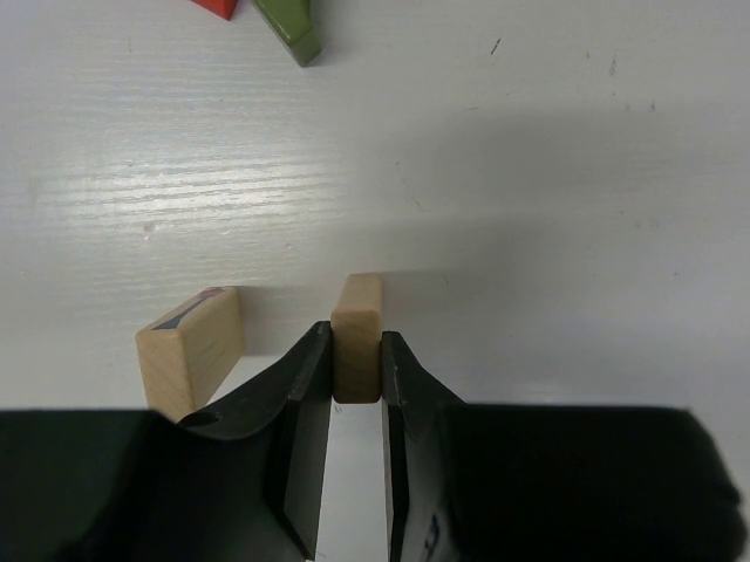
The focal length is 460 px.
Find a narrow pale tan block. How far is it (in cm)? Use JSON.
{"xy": [191, 348], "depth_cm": 13.9}
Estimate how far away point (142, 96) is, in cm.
17.5
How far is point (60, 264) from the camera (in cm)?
18.7
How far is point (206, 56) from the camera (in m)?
0.173
